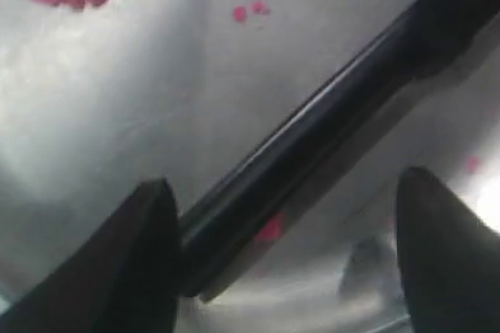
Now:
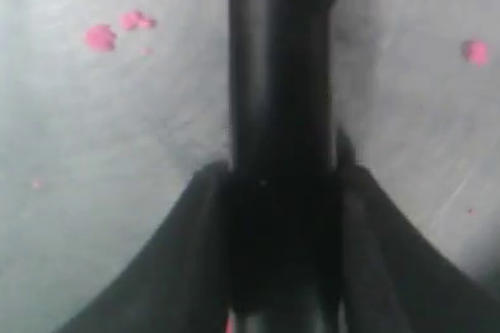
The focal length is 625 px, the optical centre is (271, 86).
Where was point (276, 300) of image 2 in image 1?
[296, 179]
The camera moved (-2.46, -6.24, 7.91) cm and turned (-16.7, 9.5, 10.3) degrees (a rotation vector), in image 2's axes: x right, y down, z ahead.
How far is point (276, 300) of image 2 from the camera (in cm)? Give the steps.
Match in image 1: (296, 179)
Lens distortion: small
With the camera's turn undone = (296, 179) rotated by (16.7, -9.5, -10.3) degrees = (192, 0)
Disparity in y = 0 - 300 = -300 px
Pixels from centre = 0 - 86 = -86 px
Depth = (focal length * move down - pixels from centre * move ahead) / disparity = (625 * (-6.24) - (-86) * 7.91) / (-300) = (-3900 - (-680.26)) / (-300) = -3219.74 / (-300) = 10.7 cm
